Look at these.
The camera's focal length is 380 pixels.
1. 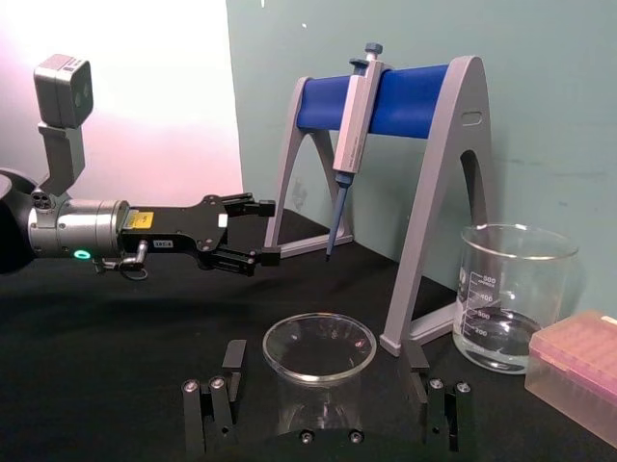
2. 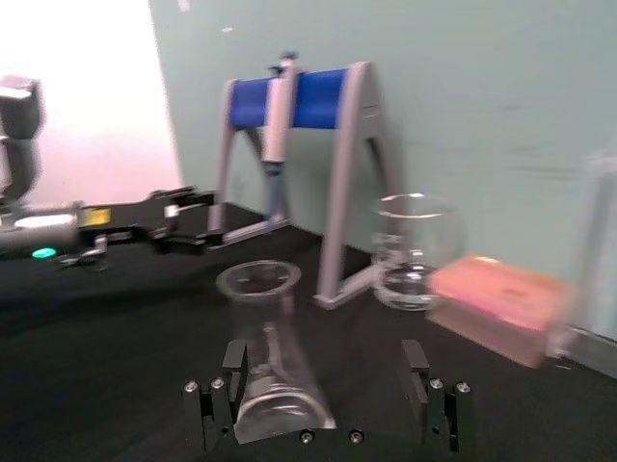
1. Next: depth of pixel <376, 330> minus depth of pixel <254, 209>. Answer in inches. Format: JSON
{"value_in": -17.6}
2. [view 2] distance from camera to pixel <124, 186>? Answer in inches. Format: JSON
{"value_in": 41.9}
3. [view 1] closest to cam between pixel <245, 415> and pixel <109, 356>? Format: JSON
{"value": "pixel <245, 415>"}
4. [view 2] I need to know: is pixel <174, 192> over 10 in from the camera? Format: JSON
{"value": true}
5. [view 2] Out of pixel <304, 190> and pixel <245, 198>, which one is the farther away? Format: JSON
{"value": "pixel <245, 198>"}
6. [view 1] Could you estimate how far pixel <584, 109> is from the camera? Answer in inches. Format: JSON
{"value_in": 12.9}
